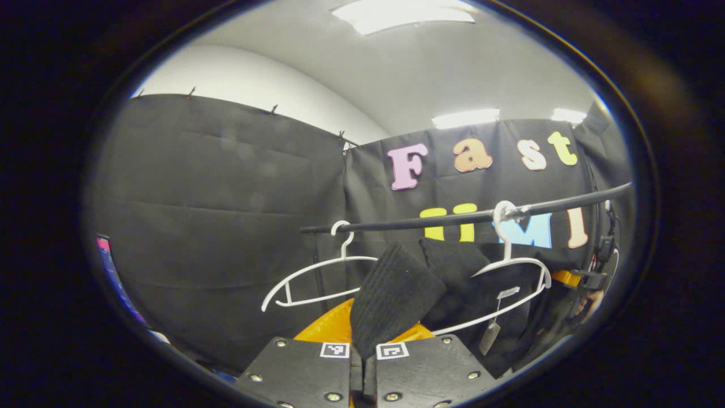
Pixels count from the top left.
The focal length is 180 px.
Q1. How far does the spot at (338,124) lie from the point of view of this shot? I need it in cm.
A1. about 213.7 cm

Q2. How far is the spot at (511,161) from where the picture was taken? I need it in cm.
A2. about 75.0 cm

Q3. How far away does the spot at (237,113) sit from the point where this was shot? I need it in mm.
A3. about 815 mm

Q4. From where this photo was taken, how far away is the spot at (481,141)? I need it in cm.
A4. about 91.3 cm

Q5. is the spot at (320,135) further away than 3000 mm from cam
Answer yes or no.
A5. no

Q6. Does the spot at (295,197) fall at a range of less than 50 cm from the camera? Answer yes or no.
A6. no

